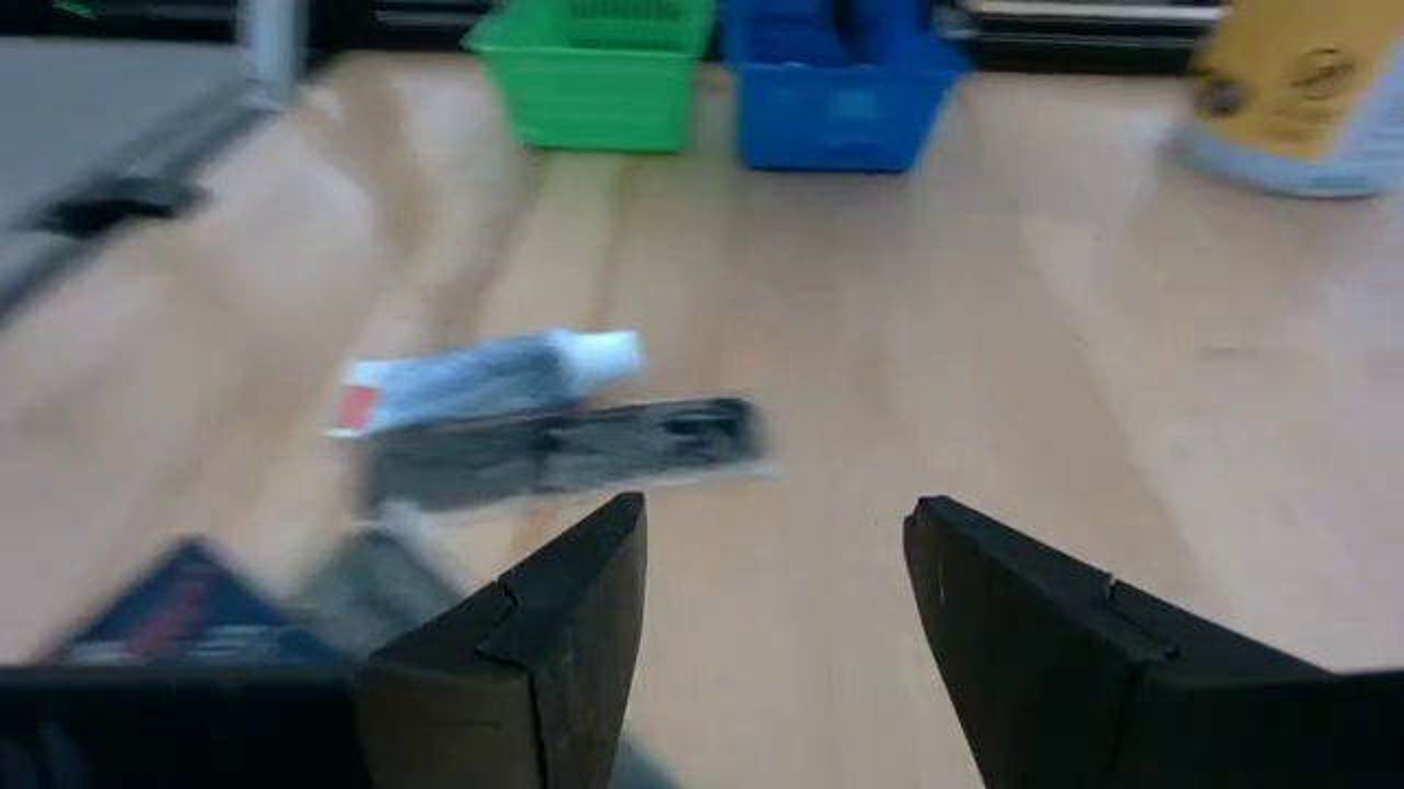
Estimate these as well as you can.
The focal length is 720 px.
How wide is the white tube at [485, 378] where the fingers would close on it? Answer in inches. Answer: 0.9 inches, roughly.
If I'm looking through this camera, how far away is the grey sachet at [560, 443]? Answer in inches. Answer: I'd estimate 9.0 inches.
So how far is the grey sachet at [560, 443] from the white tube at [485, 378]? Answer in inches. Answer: Approximately 1.3 inches.
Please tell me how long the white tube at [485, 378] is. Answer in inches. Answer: I'd guess 4.1 inches.
